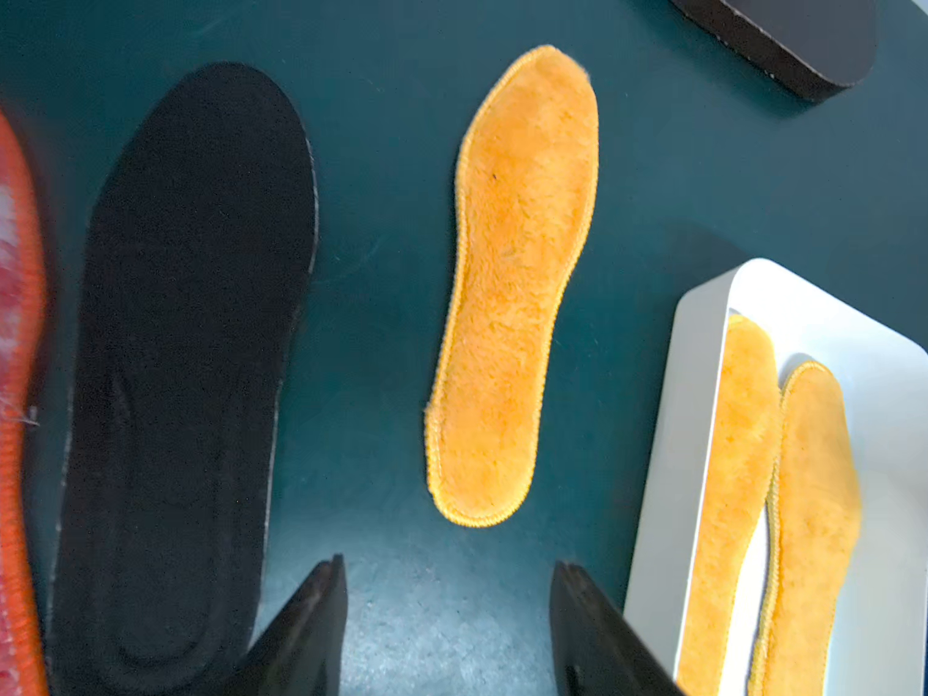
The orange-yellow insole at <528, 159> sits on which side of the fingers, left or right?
Right.
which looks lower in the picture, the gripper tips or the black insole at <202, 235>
In the picture, the gripper tips appear lower than the black insole at <202, 235>.
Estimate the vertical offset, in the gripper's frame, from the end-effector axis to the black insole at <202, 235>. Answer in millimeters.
Go 55 millimeters up.
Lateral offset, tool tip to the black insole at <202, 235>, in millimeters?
Just about 99 millimeters to the left.
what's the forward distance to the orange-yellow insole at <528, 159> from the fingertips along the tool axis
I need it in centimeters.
16.7 centimeters more.
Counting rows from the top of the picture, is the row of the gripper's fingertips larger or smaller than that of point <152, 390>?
The row number is larger for the gripper's fingertips.
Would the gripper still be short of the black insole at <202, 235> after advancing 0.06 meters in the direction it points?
Yes.
